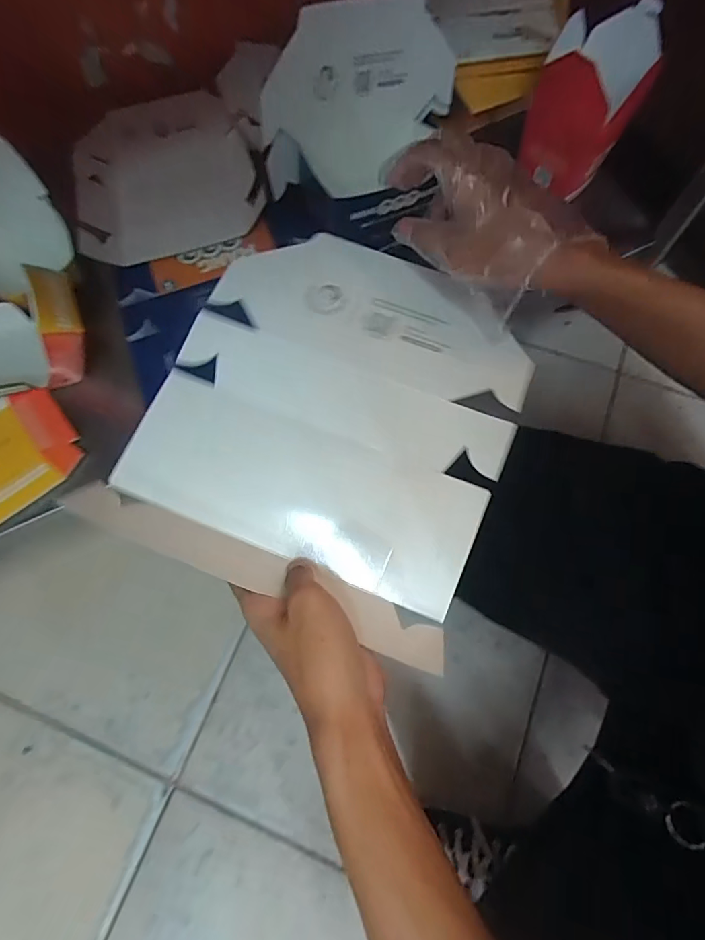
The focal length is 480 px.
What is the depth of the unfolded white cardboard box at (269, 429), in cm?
39.4
